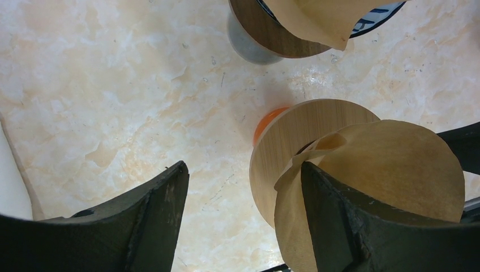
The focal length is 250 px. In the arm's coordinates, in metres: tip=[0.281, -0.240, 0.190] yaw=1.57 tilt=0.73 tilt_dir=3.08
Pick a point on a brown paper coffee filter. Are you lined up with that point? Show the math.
Brown paper coffee filter: pixel (385, 156)
Where the gripper would land if it went straight down: (237, 132)
Gap right in the picture ≈ 0.064 m
Gap up in the picture ≈ 0.015 m (measured in the arm's xy plane; from this camera angle, the point appears below the landing spot)
Picture right, in the arm's axes = (cos(yaw), sin(yaw)) = (cos(1.57), sin(1.57)) = (0.001, 1.000)
Picture up, in the arm's axes = (-sin(yaw), cos(yaw)) = (-1.000, 0.001)
Move = gap right × picture right + gap up × picture up = 0.064 × (0.001, 1.000) + 0.015 × (-1.000, 0.001) = (-0.015, 0.064) m
Goal = tip + move = (0.281, -0.240) + (-0.015, 0.064) = (0.266, -0.176) m
Length of the move = √((-0.015)² + 0.064²) = 0.066 m
Lined up (within 0.02 m)? 0.066 ≥ 0.02, so no
